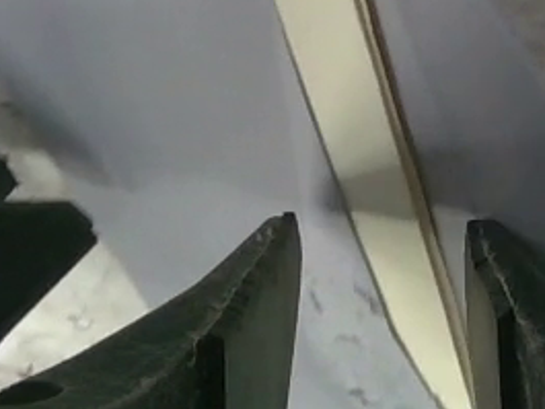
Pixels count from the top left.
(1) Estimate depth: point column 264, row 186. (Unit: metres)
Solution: 0.175 m
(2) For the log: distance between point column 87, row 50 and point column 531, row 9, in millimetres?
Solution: 100 mm
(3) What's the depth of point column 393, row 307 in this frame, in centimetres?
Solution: 17.5 cm
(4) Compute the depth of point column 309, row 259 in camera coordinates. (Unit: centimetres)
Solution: 17.9 cm
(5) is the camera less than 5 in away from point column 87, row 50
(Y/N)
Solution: N
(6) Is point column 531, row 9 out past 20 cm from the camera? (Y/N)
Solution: N
